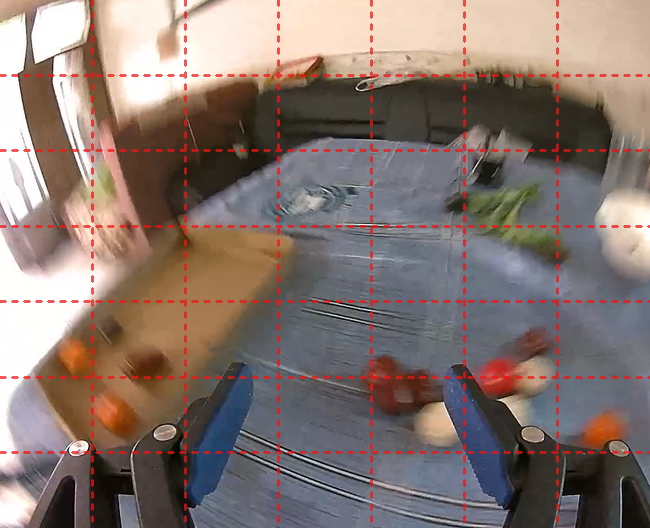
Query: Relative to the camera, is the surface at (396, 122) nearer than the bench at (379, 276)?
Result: no
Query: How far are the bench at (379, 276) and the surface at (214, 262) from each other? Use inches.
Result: 8.5 in
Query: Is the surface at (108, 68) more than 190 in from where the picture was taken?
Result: no
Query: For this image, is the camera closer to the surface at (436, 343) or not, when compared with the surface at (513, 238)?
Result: yes
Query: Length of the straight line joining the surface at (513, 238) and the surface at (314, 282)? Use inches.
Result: 9.8 in
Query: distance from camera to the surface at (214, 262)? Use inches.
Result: 16.3 in
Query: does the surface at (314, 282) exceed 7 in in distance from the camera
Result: yes
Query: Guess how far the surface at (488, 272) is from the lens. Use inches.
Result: 12.5 in
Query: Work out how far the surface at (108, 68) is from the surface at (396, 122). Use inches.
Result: 125.9 in
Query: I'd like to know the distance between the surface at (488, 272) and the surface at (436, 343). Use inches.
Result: 4.4 in
